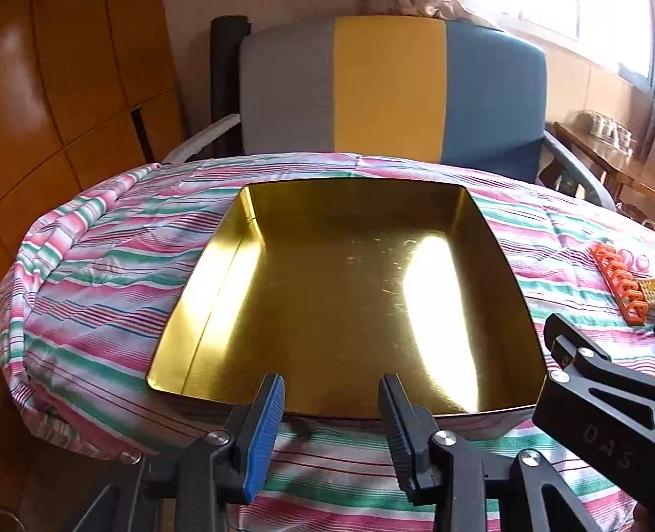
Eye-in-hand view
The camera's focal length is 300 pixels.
empty gold metal tray position in the image = (337,293)
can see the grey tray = No.
